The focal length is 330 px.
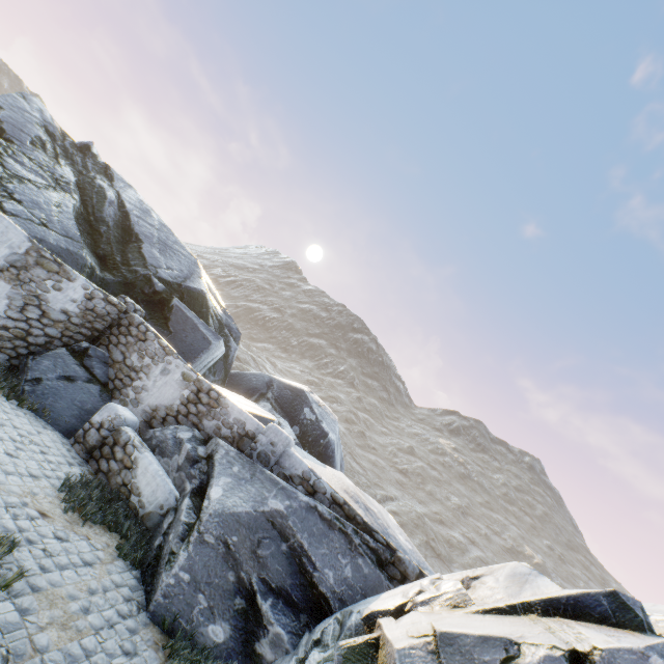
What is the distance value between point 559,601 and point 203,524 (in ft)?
17.8

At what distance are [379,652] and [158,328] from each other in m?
11.5

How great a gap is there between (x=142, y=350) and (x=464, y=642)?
949 centimetres

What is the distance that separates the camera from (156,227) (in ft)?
50.7

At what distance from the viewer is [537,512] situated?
76875mm

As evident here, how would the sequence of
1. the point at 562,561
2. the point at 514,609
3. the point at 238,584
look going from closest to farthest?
the point at 514,609 < the point at 238,584 < the point at 562,561

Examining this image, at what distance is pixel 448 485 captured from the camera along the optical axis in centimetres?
5872

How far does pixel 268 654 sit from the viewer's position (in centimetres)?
515

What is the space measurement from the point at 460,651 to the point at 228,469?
193 inches

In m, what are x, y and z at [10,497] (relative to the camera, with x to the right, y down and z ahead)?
(-4.93, 2.54, 5.10)

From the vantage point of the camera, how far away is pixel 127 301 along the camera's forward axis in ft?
33.2

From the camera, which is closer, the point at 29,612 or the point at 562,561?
the point at 29,612

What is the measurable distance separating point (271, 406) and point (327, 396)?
45768 mm

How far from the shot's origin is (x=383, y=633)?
172 inches

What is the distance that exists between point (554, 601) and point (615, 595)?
764mm

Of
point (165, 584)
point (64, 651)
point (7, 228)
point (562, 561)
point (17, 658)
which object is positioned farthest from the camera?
point (562, 561)

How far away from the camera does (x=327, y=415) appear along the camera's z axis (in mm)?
18938

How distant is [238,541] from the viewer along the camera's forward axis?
5.91m

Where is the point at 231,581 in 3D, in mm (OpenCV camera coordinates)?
(-1695, 4225, 5621)

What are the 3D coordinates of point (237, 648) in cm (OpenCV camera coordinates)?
(-150, 500, 524)

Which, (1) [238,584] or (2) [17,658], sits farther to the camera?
(1) [238,584]

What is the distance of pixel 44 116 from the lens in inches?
569

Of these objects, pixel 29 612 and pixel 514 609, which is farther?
pixel 514 609
